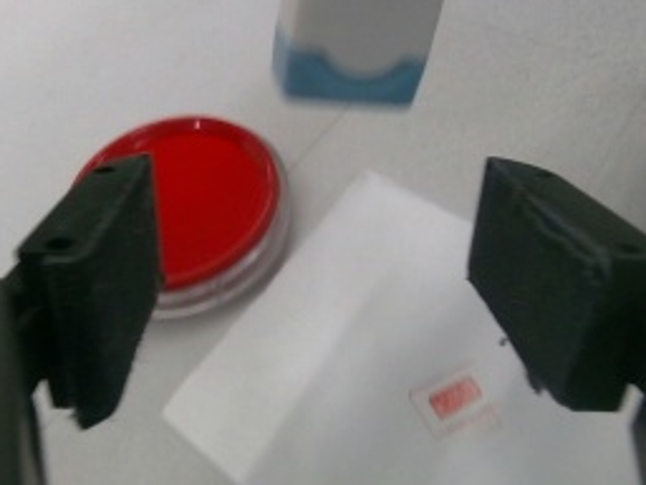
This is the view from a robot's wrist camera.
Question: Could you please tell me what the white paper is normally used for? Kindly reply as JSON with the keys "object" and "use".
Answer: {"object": "white paper", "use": "writing, drawing or printing on"}

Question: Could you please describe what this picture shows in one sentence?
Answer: Two black gripper jaws are held over a pale surface with a round red object, a white and blue object, and white paper bearing a small red mark.

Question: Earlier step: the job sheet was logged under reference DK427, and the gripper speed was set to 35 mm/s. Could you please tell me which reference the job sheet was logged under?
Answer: Reference DK427

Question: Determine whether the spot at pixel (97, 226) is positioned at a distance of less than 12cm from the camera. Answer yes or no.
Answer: Yes

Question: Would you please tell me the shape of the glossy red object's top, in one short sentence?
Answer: The top of the glossy red object is round.

